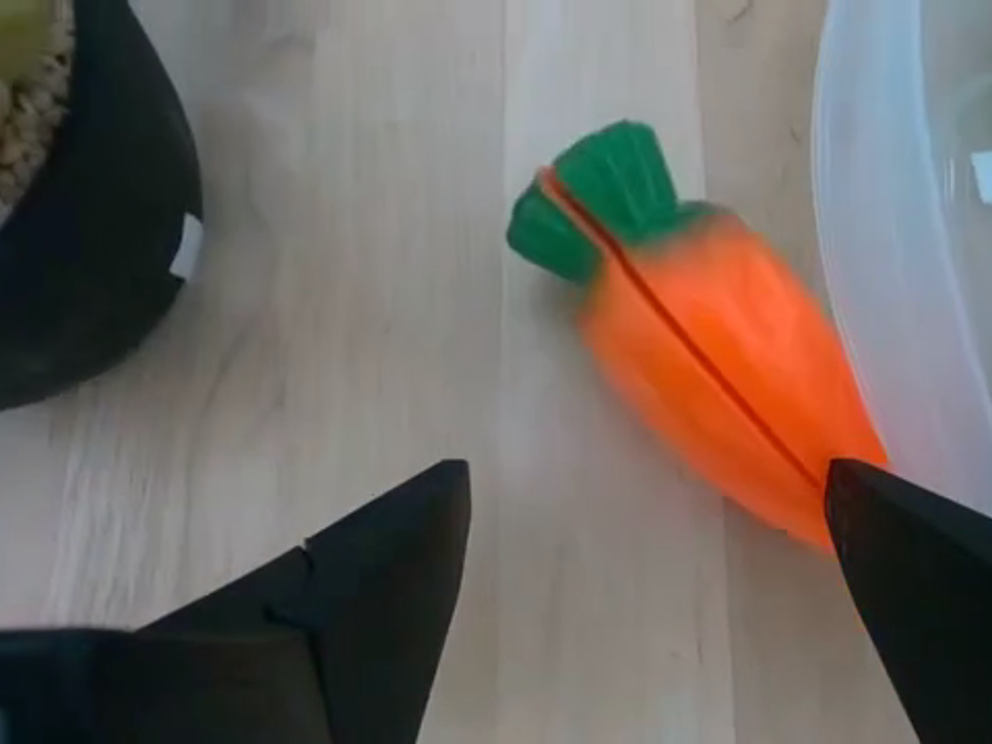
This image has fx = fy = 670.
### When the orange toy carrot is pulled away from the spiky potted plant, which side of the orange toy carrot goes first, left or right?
right

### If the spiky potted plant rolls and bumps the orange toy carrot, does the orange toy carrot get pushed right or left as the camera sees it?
right

